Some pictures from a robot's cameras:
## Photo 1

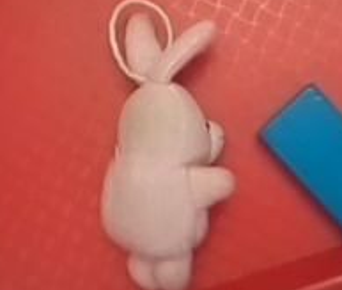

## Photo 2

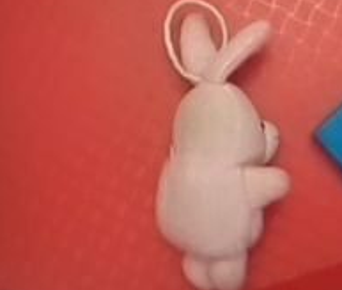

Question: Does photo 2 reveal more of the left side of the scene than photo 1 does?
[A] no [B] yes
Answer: [B]

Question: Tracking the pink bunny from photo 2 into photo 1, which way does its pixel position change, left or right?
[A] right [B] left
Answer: [B]

